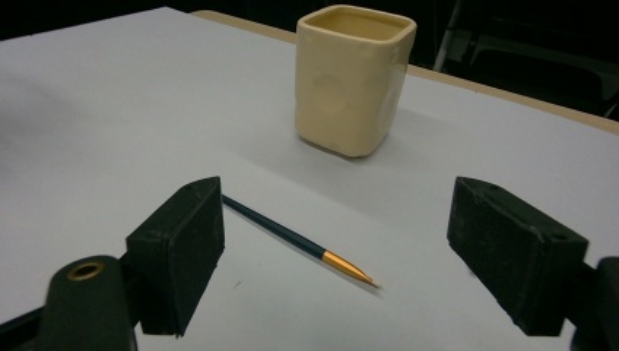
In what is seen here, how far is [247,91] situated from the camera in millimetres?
389

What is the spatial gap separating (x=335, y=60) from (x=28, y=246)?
0.249m

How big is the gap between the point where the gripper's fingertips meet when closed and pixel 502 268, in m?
0.055

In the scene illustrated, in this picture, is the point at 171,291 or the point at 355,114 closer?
the point at 171,291

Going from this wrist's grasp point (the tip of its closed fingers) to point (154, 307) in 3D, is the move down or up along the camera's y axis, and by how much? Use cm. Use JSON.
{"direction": "down", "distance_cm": 2.1}

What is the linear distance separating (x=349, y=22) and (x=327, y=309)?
25.0 centimetres

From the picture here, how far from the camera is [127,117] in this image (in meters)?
0.331

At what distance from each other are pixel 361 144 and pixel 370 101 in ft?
0.136

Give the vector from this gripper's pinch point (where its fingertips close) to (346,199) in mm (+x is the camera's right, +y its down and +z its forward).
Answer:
(22, 14, 148)

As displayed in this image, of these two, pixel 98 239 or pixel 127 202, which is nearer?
pixel 98 239

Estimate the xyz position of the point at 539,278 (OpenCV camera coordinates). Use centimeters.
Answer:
(4.8, 2.2, 6.6)

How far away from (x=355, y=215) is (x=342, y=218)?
0.011 meters

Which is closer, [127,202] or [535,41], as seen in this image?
[127,202]

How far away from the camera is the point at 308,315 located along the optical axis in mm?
187

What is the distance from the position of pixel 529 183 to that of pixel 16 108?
0.516m

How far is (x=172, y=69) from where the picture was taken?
0.425 metres

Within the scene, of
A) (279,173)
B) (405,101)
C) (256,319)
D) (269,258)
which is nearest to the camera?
(256,319)

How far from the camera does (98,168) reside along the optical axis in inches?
10.61

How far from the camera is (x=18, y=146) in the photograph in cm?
28.5

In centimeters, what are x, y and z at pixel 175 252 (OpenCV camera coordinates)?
(-2.7, 1.6, 6.4)

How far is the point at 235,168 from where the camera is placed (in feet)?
0.921

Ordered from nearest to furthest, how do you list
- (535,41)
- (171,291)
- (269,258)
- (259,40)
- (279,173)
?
(171,291) → (269,258) → (279,173) → (259,40) → (535,41)

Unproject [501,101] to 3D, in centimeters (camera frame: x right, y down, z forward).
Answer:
(24.8, -9.4, 40.6)

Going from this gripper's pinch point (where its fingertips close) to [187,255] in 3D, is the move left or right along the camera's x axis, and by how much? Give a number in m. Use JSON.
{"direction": "left", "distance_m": 0.036}

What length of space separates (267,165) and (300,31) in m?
0.115

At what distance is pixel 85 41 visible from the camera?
476 mm

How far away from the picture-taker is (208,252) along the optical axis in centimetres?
8.2
